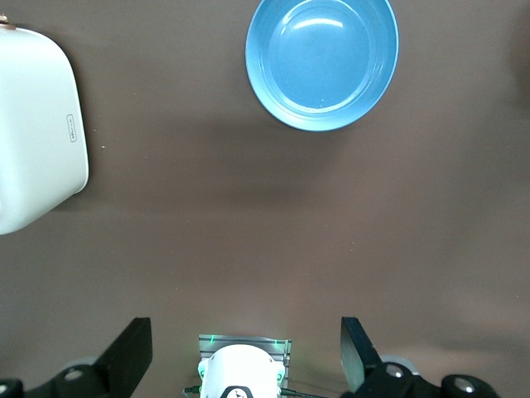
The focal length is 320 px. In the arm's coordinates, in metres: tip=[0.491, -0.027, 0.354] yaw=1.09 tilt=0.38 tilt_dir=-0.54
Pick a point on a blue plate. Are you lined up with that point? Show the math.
Blue plate: at (323, 55)
Going straight down, the gripper lands at: (264, 135)
Error right in the image ~ 0.082 m
Error up in the image ~ 0.109 m
Image right, in the arm's axes = (cos(yaw), sin(yaw)) = (cos(1.09), sin(1.09)) = (0.462, 0.887)
Image up, in the arm's axes = (-sin(yaw), cos(yaw)) = (-0.887, 0.462)
Move = error right * image right + error up * image up = 0.082 * (0.462, 0.887) + 0.109 * (-0.887, 0.462) = (-0.059, 0.123) m
Goal = tip + move = (0.491, -0.027) + (-0.059, 0.123) = (0.432, 0.096) m
Length of the move = sqrt((-0.059)**2 + 0.123**2) = 0.136 m
Lined up (within 0.02 m)? 0.136 >= 0.02, so no
